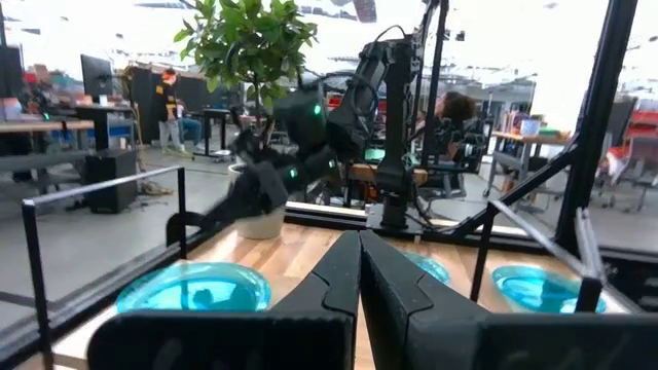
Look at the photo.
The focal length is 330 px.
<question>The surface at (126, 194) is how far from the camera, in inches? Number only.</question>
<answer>133.3</answer>
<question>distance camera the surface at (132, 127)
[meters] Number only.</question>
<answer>4.122</answer>
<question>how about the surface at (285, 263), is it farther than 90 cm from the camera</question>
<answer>no</answer>
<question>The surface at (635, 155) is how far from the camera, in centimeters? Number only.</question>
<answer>449.2</answer>
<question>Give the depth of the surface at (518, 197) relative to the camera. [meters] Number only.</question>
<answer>0.699</answer>
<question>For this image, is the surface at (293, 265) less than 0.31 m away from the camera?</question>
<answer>no</answer>
